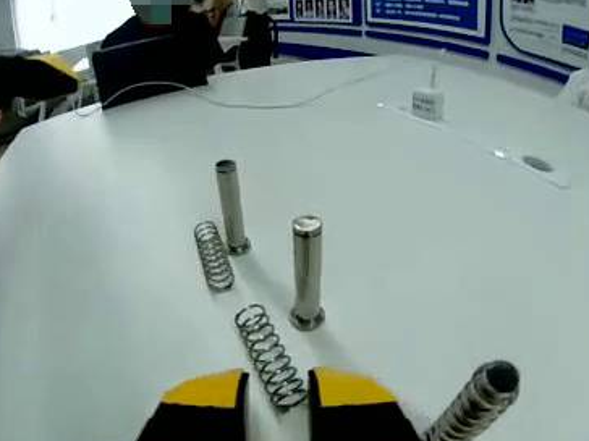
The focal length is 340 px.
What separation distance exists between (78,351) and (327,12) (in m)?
3.474

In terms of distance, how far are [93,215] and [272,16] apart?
14.054 ft

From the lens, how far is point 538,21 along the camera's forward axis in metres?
1.337

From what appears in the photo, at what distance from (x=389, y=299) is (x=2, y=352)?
0.220m

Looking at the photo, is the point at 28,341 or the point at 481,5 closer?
the point at 28,341

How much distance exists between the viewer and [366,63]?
2.749 feet

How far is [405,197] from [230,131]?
228 millimetres

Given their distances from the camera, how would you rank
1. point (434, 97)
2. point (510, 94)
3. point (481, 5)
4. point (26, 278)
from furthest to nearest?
point (481, 5)
point (510, 94)
point (434, 97)
point (26, 278)

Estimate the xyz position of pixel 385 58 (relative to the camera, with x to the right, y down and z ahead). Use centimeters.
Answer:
(28.1, -48.6, 92.2)

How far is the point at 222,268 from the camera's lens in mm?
190

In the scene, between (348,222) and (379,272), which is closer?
(379,272)

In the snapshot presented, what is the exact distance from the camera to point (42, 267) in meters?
0.190

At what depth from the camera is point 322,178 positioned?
285 mm

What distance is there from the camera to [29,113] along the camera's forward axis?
2713mm

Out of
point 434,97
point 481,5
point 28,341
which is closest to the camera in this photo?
point 28,341

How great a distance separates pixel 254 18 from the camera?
2067mm

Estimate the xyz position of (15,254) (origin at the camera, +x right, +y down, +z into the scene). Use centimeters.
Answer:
(-21.8, 2.9, 20.1)

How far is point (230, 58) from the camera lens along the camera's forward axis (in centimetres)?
213.0

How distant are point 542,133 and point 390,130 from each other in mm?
270

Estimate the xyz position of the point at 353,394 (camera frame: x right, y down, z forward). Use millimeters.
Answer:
(16, 48, 83)

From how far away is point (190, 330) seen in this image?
6.15 inches

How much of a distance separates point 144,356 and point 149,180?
195mm

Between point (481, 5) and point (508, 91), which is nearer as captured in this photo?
point (508, 91)
